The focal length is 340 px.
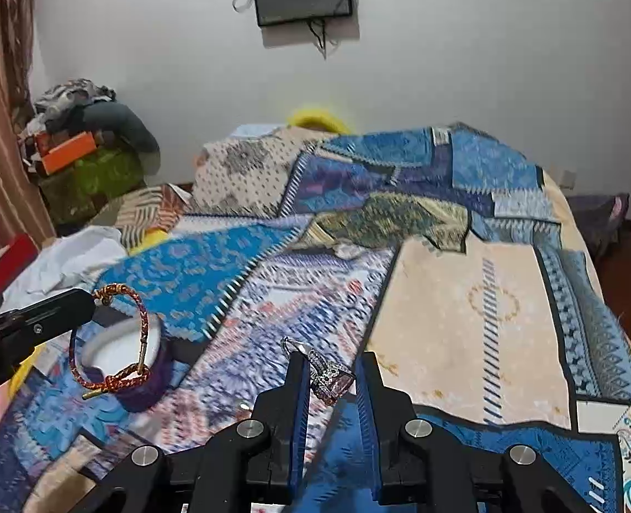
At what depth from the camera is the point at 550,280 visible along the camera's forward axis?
0.30 m

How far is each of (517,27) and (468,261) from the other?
1.36 meters

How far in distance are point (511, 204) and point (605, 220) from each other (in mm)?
1054

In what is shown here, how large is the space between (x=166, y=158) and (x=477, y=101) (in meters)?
1.60

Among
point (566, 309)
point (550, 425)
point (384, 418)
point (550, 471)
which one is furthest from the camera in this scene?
point (566, 309)

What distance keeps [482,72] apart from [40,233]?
2329 millimetres

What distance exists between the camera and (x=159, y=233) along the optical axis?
67.6cm

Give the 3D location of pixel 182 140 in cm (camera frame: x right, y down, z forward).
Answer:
(-70.6, -62.1, 164.8)

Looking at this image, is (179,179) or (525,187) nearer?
(525,187)

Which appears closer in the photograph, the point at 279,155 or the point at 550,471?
the point at 550,471

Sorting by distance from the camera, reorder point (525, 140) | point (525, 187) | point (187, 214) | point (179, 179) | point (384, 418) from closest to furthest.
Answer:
point (384, 418), point (525, 187), point (187, 214), point (525, 140), point (179, 179)

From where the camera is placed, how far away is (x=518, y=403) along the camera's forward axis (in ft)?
0.63

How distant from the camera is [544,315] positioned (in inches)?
10.48

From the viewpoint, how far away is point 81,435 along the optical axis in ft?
0.75

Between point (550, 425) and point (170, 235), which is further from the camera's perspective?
point (170, 235)

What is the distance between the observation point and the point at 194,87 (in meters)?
1.47

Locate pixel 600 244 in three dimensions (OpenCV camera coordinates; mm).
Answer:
(1286, -83, 1145)

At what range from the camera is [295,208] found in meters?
0.67

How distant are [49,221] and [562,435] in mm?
2143

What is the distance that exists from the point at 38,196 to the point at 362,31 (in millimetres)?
1811

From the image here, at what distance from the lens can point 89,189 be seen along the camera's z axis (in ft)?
4.50

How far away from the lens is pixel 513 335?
0.26 metres

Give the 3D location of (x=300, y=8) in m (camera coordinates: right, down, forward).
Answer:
(-0.069, -1.011, 1.119)
